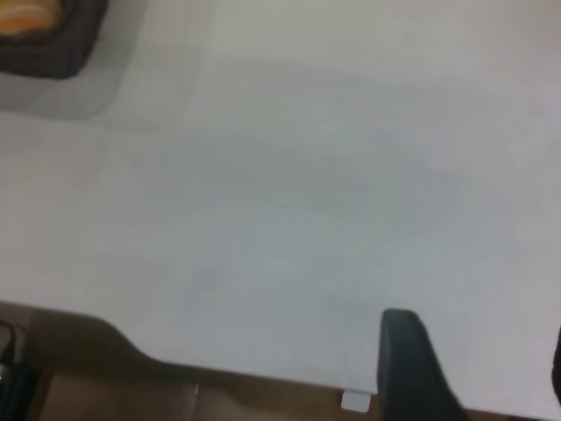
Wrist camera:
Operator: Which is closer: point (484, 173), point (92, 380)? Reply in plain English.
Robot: Between point (484, 173) and point (92, 380), the one more in the foreground is point (484, 173).
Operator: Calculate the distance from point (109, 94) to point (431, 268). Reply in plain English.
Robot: The distance from point (109, 94) to point (431, 268) is 31.4 centimeters.
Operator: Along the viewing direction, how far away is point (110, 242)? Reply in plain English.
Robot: In this image, the depth of point (110, 242) is roughly 43.0 centimeters.
